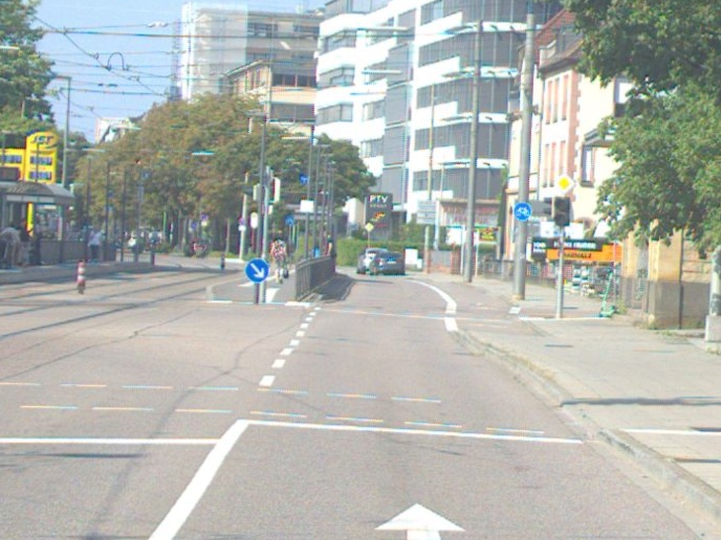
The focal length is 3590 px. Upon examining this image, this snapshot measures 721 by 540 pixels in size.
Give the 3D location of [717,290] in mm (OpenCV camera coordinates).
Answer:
(7787, 439, 78272)

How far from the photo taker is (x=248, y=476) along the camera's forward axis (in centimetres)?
2339

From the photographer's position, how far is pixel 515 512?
822 inches

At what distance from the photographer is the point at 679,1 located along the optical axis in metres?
45.7

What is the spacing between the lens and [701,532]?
65.2 ft

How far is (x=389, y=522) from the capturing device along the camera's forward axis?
20.1 m

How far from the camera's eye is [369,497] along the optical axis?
21.9 meters

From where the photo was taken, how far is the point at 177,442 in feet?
86.3

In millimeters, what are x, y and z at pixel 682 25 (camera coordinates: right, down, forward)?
(4302, -3247, 47848)

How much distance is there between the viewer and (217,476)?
76.1ft

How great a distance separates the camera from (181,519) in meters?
20.0

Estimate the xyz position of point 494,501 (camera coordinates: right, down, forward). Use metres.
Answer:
(0.81, 1.40, 21.85)
